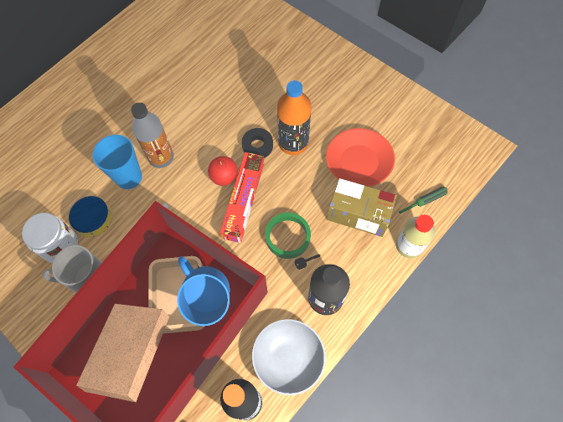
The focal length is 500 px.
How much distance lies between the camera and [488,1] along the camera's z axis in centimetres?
230.3

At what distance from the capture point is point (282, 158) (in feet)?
3.66

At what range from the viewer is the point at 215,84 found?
1200 mm

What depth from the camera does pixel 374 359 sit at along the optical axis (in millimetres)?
1693

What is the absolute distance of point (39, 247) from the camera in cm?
93.9

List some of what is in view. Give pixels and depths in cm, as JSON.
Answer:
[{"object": "box", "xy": [361, 207], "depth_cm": 99.1}, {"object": "screwdriver", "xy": [428, 198], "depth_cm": 105.5}, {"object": "bottle", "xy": [328, 289], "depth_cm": 86.0}]

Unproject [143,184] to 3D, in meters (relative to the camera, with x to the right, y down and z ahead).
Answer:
(-0.307, -0.059, 1.095)

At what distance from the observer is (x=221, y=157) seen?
1056mm

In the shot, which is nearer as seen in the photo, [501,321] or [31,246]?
[31,246]

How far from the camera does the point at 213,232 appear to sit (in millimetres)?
1049

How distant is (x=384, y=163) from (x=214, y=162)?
14.40 inches

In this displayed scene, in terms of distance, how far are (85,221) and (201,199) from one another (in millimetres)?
247

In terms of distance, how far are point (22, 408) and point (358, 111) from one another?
1458 mm

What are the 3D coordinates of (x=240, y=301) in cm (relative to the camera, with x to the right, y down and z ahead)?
(-8.1, 17.8, 98.7)

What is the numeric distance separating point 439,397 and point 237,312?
1.06 m

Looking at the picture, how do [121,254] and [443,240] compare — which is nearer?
[121,254]

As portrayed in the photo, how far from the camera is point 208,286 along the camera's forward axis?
91.2cm

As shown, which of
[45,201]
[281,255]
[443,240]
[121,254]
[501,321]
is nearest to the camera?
[121,254]
